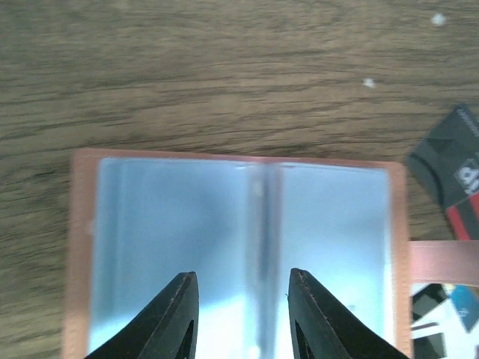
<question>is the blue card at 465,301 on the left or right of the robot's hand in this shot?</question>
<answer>Right</answer>
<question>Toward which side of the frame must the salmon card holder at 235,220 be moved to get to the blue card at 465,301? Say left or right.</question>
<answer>Right</answer>
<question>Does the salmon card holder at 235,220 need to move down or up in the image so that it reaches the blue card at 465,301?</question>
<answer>Down</answer>
